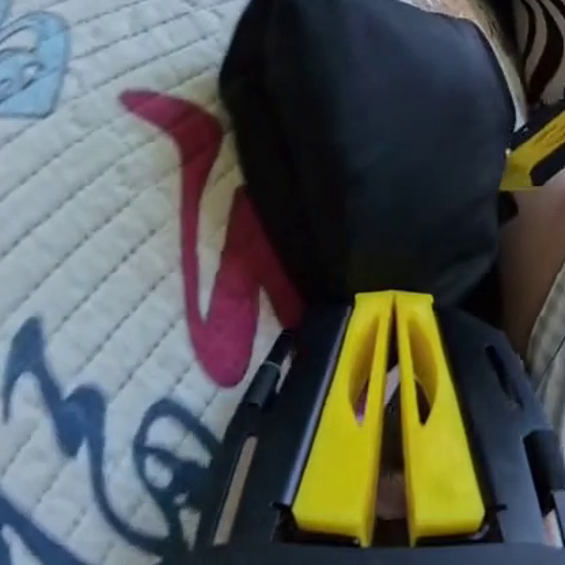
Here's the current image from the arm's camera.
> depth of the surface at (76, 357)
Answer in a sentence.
The camera is separated from the surface at (76, 357) by 119 mm.
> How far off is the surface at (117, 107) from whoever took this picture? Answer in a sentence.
Along the camera's viewing axis, the surface at (117, 107) is 138 mm out.
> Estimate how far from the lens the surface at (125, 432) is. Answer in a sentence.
By my estimate, the surface at (125, 432) is 124 mm from the camera.
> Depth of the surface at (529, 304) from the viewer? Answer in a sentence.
In camera coordinates, the surface at (529, 304) has a depth of 372 mm.
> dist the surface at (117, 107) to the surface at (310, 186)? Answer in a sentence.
The real-world distance between the surface at (117, 107) and the surface at (310, 186) is approximately 85 mm.
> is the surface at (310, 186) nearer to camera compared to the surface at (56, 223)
no
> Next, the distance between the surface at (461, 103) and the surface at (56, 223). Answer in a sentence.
From the surface at (461, 103) to the surface at (56, 223) it is 188 mm.
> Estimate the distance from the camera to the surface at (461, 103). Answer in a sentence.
In camera coordinates, the surface at (461, 103) has a depth of 169 mm.
